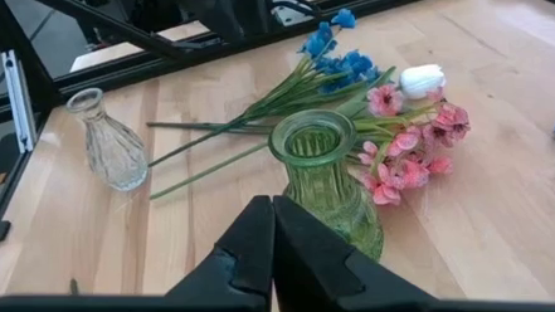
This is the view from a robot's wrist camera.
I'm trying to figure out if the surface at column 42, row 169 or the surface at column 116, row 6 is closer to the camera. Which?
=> The surface at column 42, row 169
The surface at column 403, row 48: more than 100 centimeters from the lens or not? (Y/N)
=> N
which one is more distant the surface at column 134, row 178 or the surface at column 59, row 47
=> The surface at column 59, row 47
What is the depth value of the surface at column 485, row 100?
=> 43.3 centimeters
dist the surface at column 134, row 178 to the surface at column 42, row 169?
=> 16.7 centimeters
